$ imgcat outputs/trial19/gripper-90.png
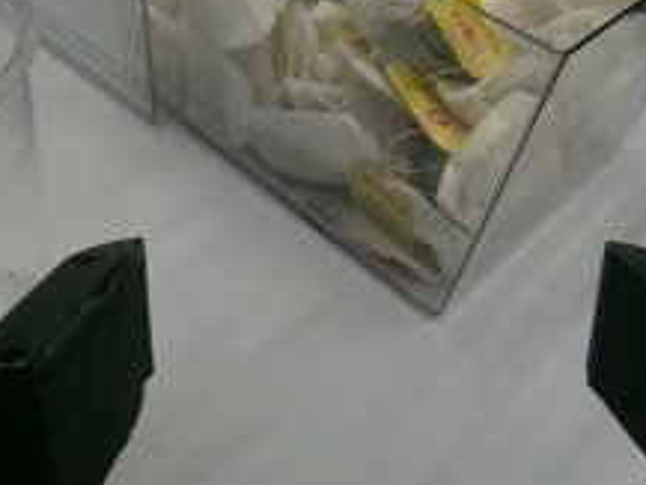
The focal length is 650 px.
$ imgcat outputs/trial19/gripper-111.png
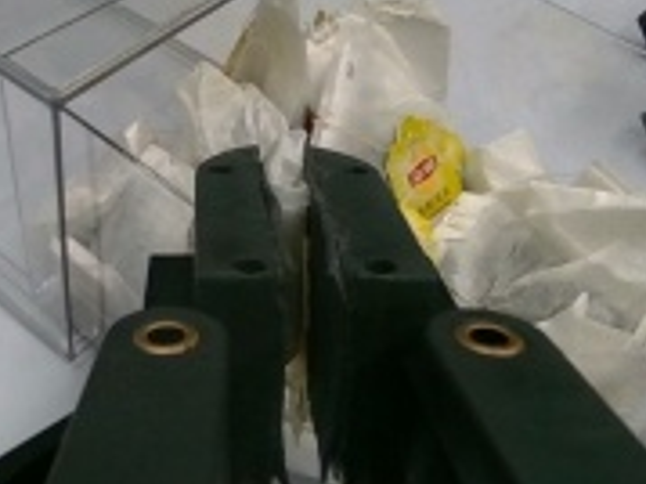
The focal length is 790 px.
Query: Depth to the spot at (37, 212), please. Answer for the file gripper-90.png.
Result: Maybe 146 millimeters.
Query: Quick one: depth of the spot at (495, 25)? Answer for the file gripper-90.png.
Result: The camera is 135 millimeters from the spot at (495, 25).
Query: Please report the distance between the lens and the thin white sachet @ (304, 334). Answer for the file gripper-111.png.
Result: About 100 millimeters from the camera.
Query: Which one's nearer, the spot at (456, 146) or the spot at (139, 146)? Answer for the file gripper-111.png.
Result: The spot at (139, 146), by the look of it.
